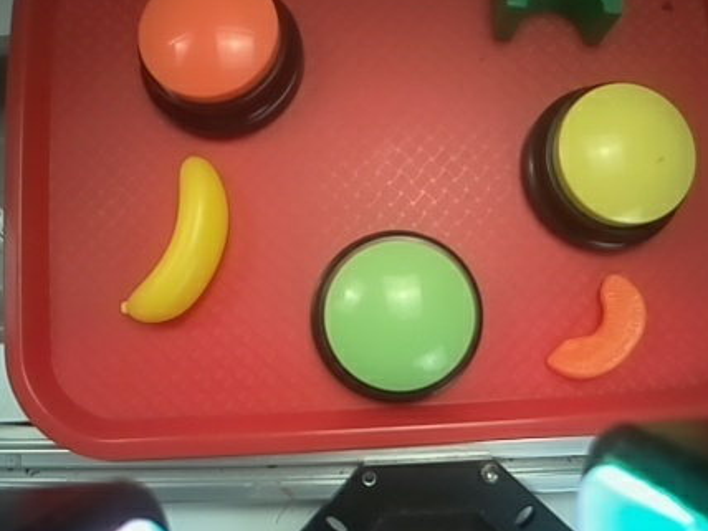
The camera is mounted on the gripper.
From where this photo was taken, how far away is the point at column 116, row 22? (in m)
0.325 m

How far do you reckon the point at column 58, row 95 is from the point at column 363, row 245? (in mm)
201 mm

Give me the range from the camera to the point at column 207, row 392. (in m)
0.292 m

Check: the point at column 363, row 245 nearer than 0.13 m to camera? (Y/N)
N

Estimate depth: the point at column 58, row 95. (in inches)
12.6 in

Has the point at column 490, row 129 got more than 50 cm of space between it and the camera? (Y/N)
N

